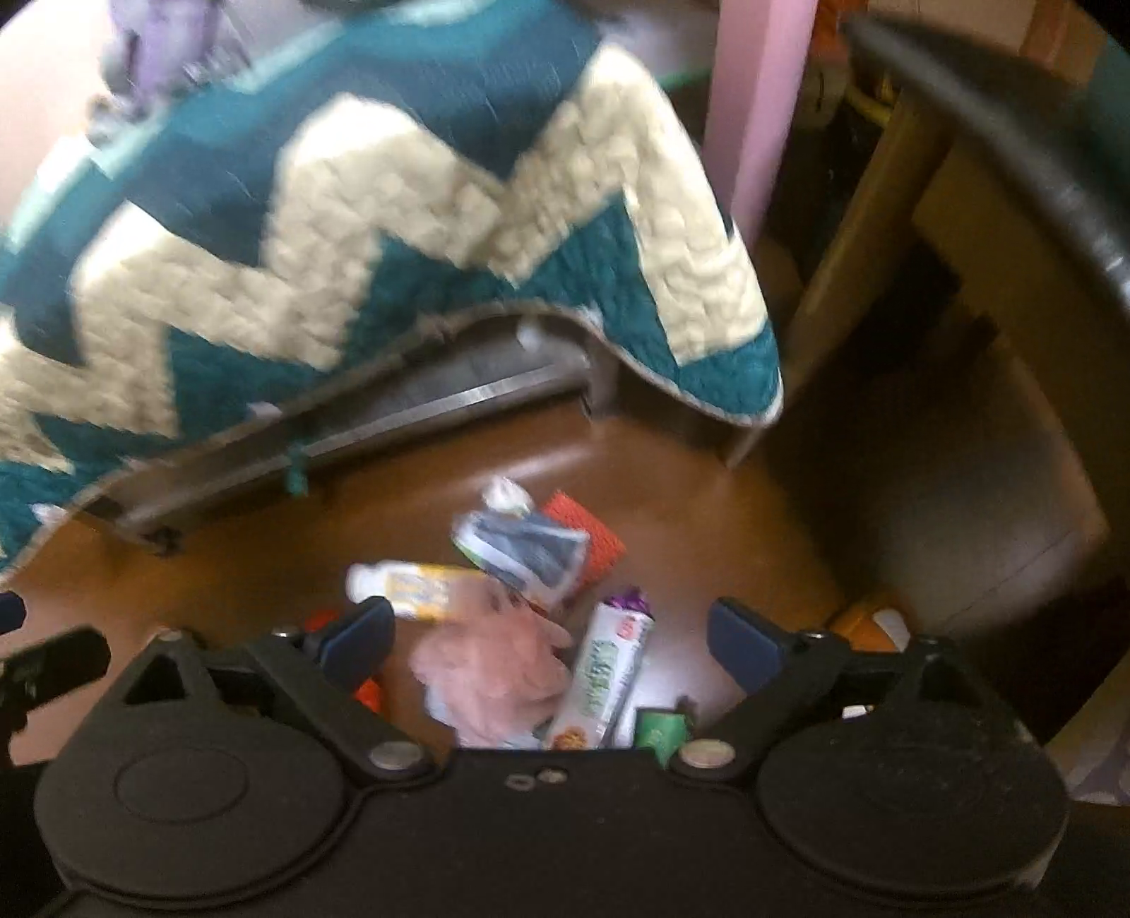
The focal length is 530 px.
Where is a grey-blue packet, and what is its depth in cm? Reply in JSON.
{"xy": [526, 551], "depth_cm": 43.4}
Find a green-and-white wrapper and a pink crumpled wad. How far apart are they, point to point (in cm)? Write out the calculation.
Green-and-white wrapper: at (607, 670), depth ≈ 39.3 cm
Pink crumpled wad: at (494, 670), depth ≈ 36.1 cm
Offset across the image ≈ 8.6 cm
Depth offset = 39.3 - 36.1 = 3.2 cm
Total distance = √(offset across the image² + depth offset²) = √(8.6² + 3.2²) = 9.2 cm
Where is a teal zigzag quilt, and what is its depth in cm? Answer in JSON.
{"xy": [368, 211], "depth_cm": 23.0}
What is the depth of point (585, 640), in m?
0.413
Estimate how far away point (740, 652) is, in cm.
11.1
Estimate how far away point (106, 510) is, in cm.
39.3
